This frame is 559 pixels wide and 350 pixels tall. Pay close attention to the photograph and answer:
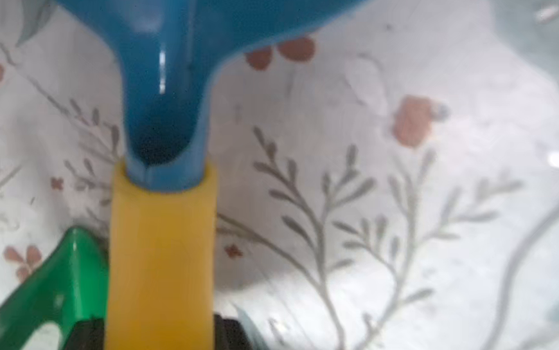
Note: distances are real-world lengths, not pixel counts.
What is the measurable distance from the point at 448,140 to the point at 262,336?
0.063 metres

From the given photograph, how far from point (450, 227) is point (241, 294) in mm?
47

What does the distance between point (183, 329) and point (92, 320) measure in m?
0.025

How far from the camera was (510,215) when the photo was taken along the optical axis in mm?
98

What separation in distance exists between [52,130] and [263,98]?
5.1 cm

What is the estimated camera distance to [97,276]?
0.107 meters

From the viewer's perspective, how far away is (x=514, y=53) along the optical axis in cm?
8.3

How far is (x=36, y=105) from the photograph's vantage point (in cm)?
9.0

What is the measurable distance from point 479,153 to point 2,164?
10.6cm

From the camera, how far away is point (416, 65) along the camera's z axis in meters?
0.084

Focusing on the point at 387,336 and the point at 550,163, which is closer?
the point at 550,163

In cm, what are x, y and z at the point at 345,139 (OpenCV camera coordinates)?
(1.2, -0.7, 9.2)

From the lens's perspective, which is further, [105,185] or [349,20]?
[105,185]

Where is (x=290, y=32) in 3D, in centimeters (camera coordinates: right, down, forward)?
(0.2, -2.4, 8.0)

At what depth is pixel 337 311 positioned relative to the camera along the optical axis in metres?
0.113

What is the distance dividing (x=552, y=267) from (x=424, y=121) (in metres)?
0.037

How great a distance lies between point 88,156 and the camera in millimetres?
96

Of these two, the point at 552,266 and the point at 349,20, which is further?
the point at 552,266

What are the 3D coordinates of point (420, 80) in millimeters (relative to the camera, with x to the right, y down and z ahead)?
(24, -16, 85)

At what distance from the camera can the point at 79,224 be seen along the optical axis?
0.350 feet

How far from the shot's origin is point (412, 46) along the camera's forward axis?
0.082 metres
